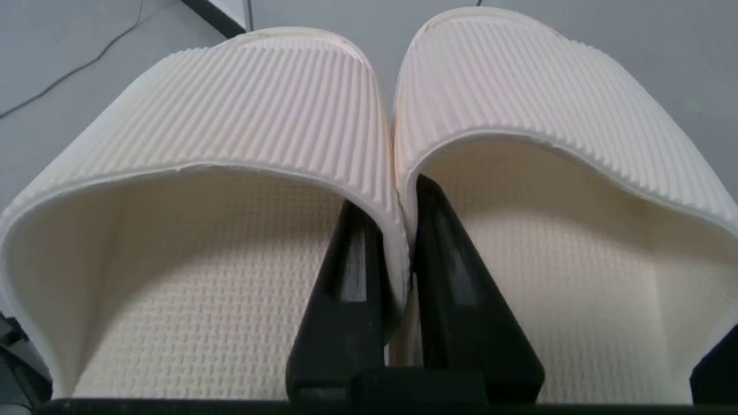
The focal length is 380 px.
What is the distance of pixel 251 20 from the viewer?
68.8 cm

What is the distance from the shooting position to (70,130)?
0.80m
